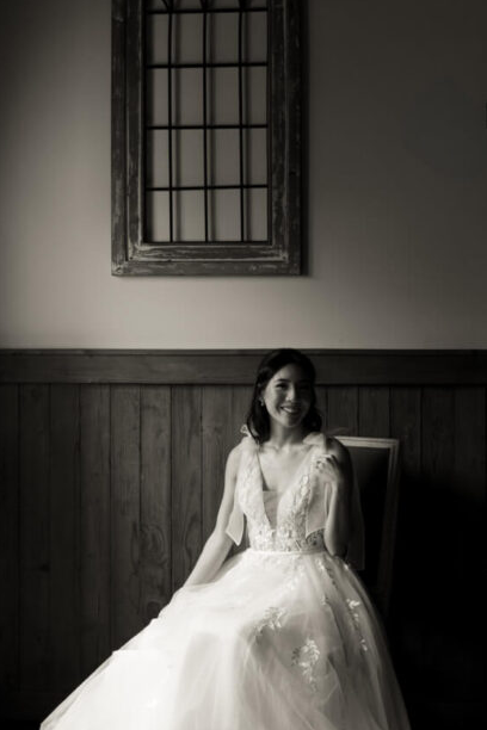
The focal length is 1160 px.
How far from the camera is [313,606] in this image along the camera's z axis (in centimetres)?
336

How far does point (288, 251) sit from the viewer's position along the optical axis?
4044 millimetres

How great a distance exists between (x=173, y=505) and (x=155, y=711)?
103 cm

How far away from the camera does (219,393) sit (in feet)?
13.5

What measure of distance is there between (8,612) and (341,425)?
139 centimetres

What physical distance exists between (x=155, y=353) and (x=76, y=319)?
0.32 meters

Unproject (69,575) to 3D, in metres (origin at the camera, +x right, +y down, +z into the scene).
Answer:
(-0.62, 0.76, 4.22)

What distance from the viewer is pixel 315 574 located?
3.49m

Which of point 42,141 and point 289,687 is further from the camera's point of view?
point 42,141

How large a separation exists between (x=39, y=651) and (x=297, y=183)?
1.92 meters

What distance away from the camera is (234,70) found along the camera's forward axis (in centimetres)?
408

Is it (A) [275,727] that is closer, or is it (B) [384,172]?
(A) [275,727]

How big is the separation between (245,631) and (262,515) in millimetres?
461

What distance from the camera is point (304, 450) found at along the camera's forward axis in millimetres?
3642

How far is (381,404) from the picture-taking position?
13.3 ft

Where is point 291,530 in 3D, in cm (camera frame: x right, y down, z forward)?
(15, 50, 357)

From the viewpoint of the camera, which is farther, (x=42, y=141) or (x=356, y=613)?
(x=42, y=141)

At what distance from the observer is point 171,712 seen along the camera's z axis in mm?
3205

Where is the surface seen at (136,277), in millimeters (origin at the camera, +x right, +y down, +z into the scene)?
(-381, -313, 4136)

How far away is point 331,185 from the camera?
160 inches

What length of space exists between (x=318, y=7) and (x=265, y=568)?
1.94 m
